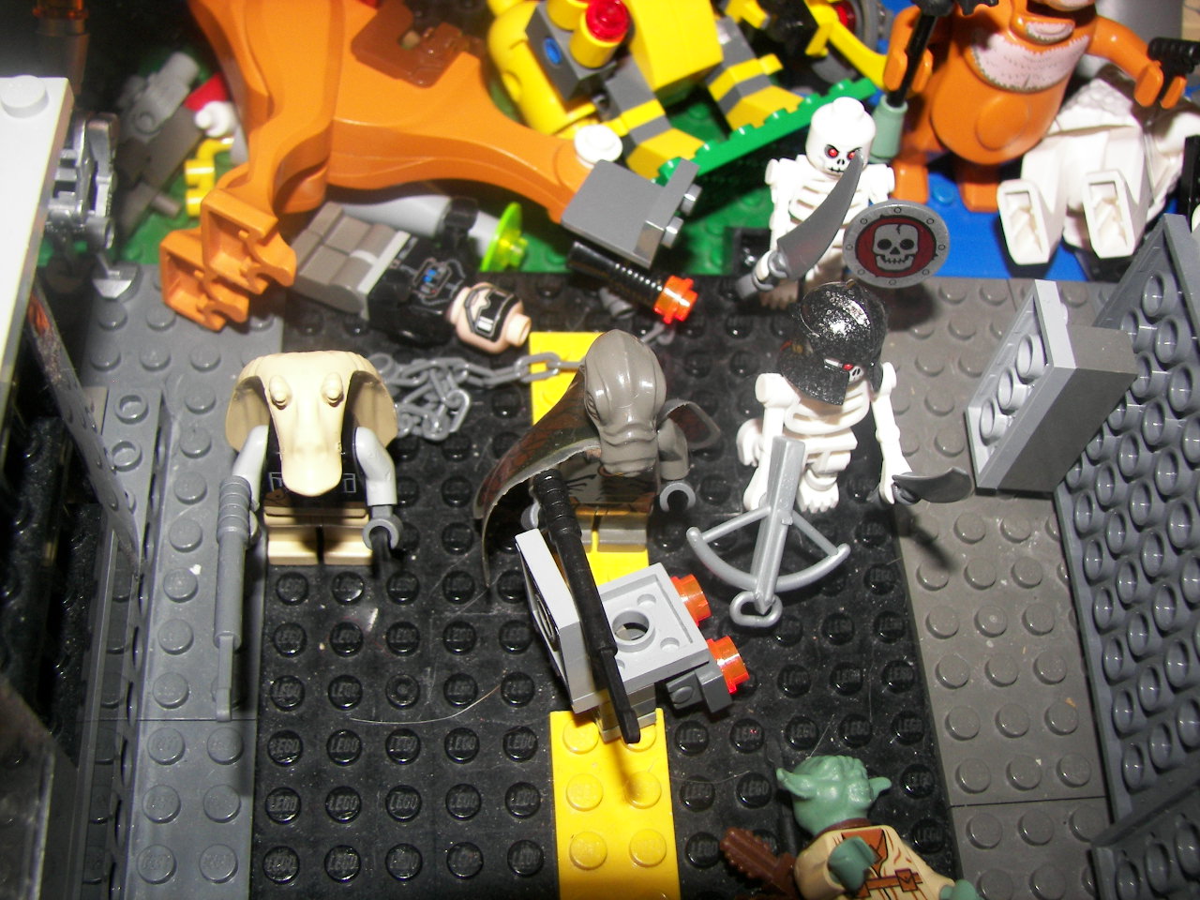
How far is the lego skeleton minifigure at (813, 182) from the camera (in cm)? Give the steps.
Endpoints: (873, 120), (762, 299)
Physical span ≈ 3.4 cm
Span in the image = √((873 − 762)² + (299 − 120)²) = 211 px
Focal length ≈ 1250 px
Distance = focal length × physical span ÷ span in the image = 1250 × 3.4 ÷ 211 = 20.1 cm
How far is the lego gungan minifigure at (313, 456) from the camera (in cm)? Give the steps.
Endpoints: (305, 351), (305, 564)
Physical span ≈ 2.8 cm
Span in the image = 564 − 351 = 213 px
Distance = focal length × physical span ÷ span in the image = 1250 × 2.8 ÷ 213 = 16.4 cm
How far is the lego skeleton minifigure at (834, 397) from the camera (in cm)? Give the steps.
Endpoints: (824, 284), (824, 512)
Physical span ≈ 3.3 cm
Span in the image = 512 − 284 = 228 px
Distance = focal length × physical span ÷ span in the image = 1250 × 3.3 ÷ 228 = 18.1 cm
